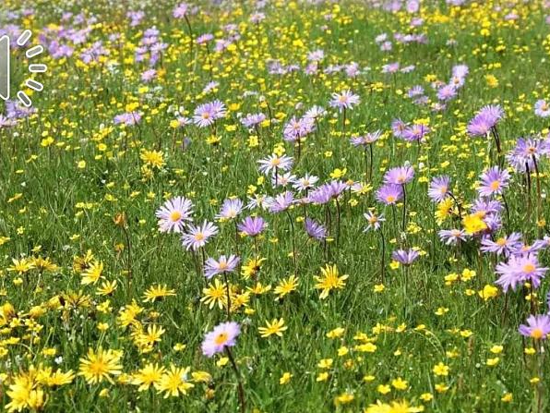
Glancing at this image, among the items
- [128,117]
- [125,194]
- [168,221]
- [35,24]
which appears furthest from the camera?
[35,24]

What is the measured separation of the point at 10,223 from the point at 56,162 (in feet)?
2.70

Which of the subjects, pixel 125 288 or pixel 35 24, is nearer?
pixel 125 288

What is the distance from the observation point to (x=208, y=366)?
2350 mm

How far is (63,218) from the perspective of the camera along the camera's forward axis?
373 cm

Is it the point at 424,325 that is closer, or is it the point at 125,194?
the point at 424,325

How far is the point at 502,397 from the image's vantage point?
2.11 m

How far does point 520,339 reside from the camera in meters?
2.39

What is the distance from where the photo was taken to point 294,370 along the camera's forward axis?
2.36 metres

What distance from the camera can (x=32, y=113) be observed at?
17.5ft

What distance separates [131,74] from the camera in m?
6.12

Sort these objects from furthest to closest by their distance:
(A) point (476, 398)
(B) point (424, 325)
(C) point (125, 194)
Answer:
(C) point (125, 194) → (B) point (424, 325) → (A) point (476, 398)

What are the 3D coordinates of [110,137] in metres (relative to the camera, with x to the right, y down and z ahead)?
(-1.02, -0.43, 4.77)

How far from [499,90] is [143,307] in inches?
146

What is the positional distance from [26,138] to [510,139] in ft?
9.67

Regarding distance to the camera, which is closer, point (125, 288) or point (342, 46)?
point (125, 288)

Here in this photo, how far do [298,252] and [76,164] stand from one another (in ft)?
6.14

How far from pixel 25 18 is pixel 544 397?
8.54 meters

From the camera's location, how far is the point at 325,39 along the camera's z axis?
7343 mm

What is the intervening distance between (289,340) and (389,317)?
358mm

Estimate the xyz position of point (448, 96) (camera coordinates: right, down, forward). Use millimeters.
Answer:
(1084, -688, 4833)

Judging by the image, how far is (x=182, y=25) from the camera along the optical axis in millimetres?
8370

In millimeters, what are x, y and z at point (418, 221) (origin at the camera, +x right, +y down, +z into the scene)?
(611, 63, 3286)
